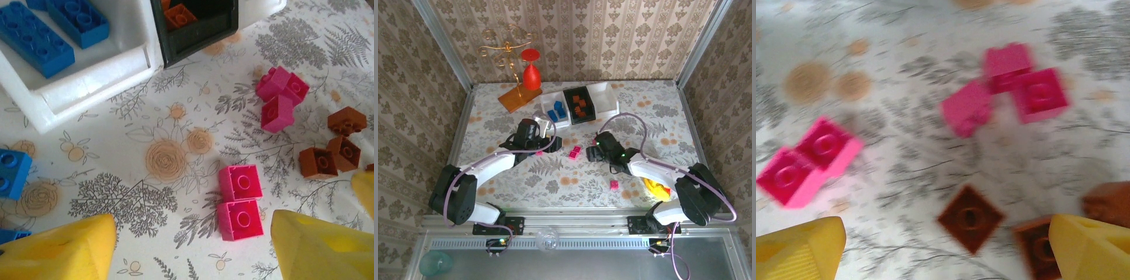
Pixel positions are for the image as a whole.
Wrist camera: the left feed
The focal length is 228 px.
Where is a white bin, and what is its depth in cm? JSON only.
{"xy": [93, 76], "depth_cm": 17.4}
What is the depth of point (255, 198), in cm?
20.5
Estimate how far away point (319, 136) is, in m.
0.300
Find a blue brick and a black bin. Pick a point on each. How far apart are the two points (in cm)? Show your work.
Blue brick: at (12, 172), depth ≈ 15.3 cm
Black bin: at (199, 35), depth ≈ 23.7 cm
Offset across the image ≈ 18.6 cm
Depth offset = 23.7 - 15.3 = 8.4 cm
Distance = √(offset across the image² + depth offset²) = √(18.6² + 8.4²) = 20.4 cm
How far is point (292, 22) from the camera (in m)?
0.380
